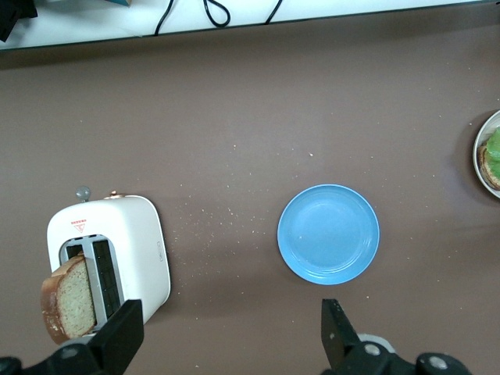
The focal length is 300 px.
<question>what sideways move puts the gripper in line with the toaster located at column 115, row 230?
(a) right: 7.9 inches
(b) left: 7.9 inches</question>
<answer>b</answer>
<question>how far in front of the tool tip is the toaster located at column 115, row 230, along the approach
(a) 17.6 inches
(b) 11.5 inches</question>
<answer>b</answer>
